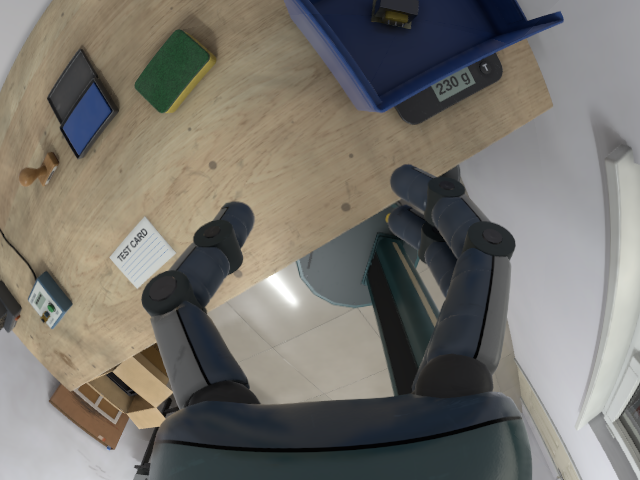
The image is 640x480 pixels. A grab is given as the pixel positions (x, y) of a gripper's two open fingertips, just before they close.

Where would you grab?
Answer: [[27, 165], [39, 185]]

